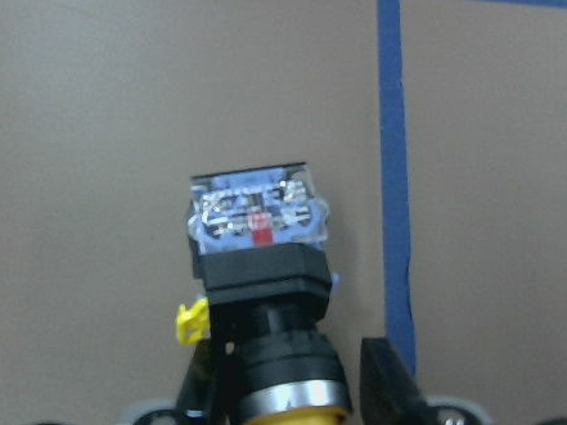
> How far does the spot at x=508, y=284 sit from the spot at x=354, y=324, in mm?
53
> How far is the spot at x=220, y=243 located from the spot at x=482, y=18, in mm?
180
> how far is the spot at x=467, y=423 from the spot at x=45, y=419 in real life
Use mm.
107
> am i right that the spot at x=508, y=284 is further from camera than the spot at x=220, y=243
yes
